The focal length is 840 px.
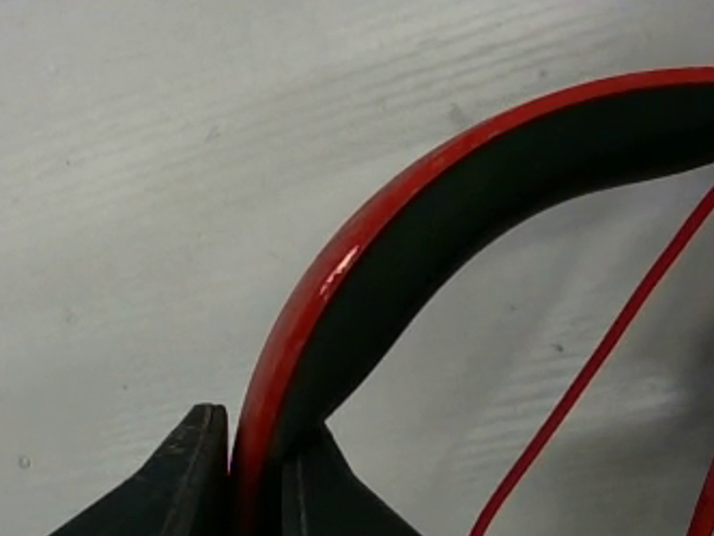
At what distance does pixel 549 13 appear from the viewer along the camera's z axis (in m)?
0.223

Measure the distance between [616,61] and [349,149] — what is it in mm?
71

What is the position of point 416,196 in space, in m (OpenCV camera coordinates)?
(0.009, -0.010, 0.129)

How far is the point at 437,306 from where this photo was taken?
23.1cm

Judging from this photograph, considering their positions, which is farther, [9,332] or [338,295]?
[9,332]

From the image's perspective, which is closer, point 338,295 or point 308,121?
point 338,295

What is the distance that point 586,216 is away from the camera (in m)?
0.226

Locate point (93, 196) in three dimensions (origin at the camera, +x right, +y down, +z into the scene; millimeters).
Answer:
(-75, -20, 235)

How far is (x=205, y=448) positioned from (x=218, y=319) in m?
0.119

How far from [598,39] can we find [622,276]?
6.1cm

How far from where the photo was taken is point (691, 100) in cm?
13.8

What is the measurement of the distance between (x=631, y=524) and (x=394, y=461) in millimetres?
66

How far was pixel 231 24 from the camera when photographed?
0.751 feet

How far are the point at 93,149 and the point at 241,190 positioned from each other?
4.4 centimetres

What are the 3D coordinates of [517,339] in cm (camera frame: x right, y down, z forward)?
(4.3, 1.9, 23.0)

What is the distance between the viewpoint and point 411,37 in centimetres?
22.6

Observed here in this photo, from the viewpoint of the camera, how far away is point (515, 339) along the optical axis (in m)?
0.230

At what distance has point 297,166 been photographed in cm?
23.0

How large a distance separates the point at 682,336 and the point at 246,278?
11.7cm

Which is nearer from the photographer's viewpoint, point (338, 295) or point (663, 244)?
point (338, 295)

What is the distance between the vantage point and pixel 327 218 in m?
0.231
